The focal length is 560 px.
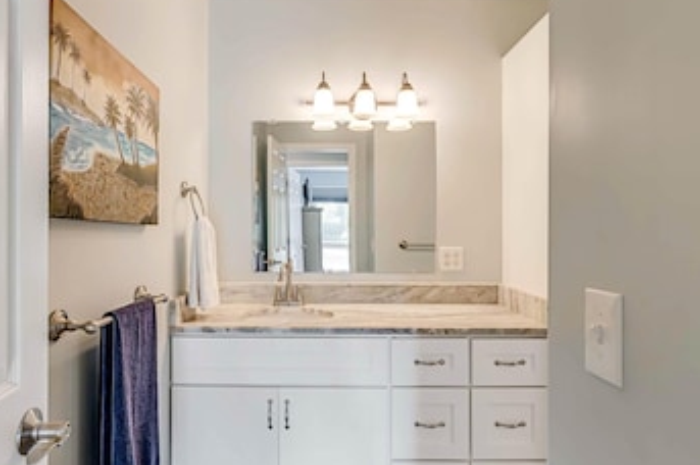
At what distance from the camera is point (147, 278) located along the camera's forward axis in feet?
6.22

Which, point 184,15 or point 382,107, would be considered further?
point 382,107

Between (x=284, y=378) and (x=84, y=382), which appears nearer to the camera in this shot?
(x=84, y=382)

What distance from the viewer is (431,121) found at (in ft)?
9.45

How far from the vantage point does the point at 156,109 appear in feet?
6.23

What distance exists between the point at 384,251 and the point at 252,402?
3.47 feet

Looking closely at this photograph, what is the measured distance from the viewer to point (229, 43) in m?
2.83

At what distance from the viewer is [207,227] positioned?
7.44ft

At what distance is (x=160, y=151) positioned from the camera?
6.62 feet

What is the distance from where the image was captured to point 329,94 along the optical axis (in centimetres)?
276

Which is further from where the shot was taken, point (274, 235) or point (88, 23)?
point (274, 235)

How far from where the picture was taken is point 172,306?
221 cm

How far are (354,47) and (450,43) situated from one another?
0.49 metres

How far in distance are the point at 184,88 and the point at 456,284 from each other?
1.61m

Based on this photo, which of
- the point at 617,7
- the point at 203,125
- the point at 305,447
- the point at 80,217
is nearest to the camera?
the point at 617,7

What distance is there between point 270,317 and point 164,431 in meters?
0.64

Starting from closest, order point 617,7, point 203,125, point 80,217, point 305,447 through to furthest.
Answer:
point 617,7, point 80,217, point 305,447, point 203,125

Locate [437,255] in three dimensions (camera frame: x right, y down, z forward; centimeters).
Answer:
(44, 12, 287)

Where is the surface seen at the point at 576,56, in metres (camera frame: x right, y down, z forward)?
(0.34, -0.26, 0.85)

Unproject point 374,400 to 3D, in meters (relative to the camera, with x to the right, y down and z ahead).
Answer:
(0.09, 0.67, 2.20)

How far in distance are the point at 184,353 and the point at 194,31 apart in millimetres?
1470

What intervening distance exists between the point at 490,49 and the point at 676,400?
100 inches

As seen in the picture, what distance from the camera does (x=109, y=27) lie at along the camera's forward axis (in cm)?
154
